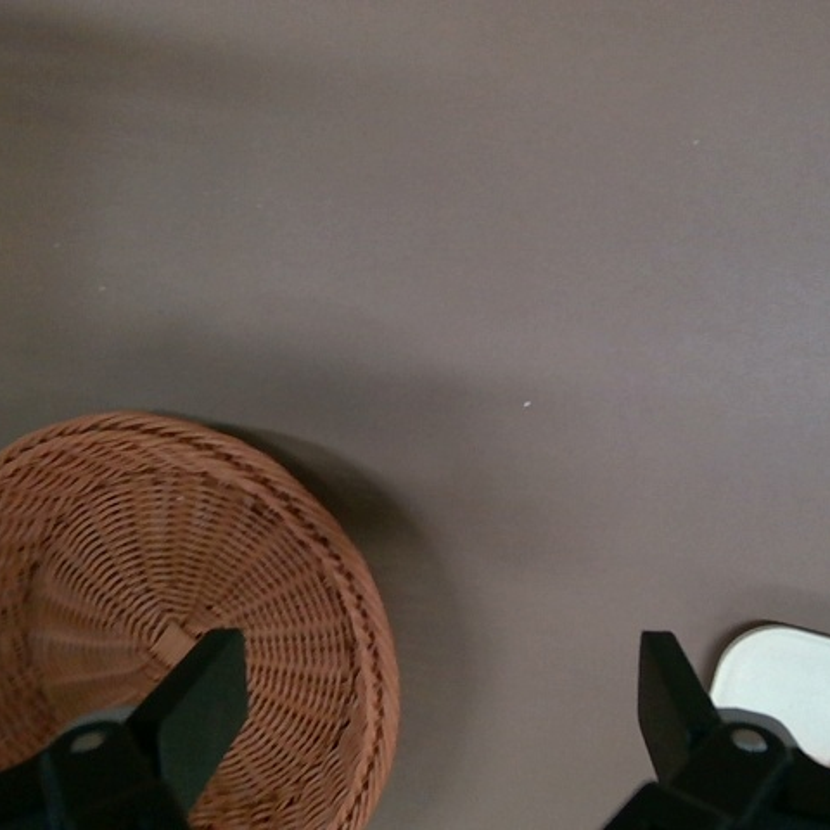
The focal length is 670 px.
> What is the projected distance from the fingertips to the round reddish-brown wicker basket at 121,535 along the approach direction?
About 23.6 centimeters along the axis.
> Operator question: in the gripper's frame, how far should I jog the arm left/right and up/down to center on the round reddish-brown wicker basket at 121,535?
The sideways and vertical offset from the gripper's axis to the round reddish-brown wicker basket at 121,535 is 21.4 centimeters to the left and 5.4 centimeters down.
